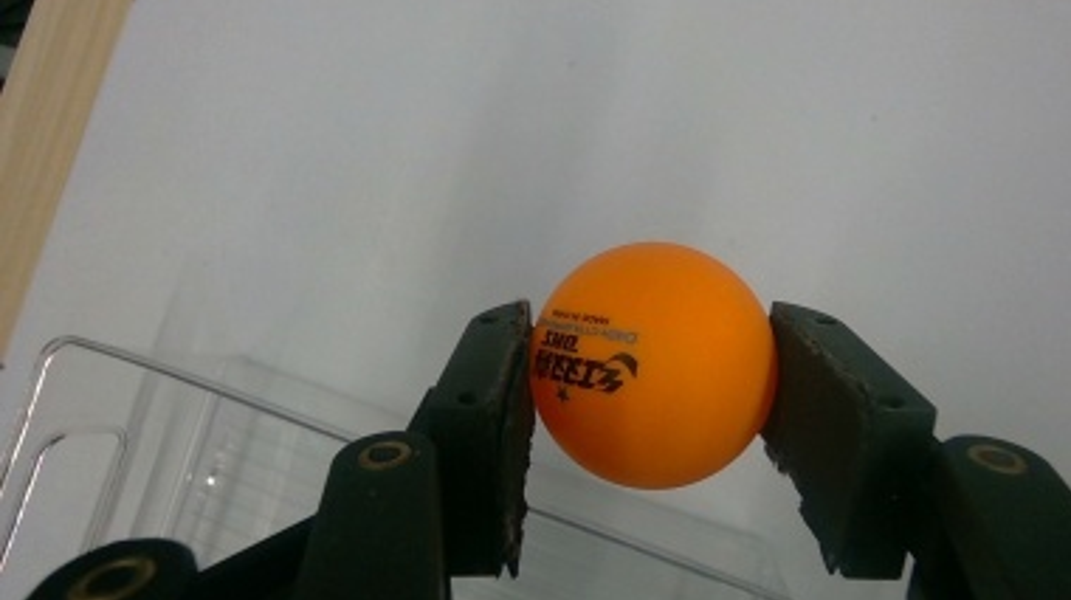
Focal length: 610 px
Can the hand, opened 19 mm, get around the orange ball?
no
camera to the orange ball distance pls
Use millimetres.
roughly 75 mm
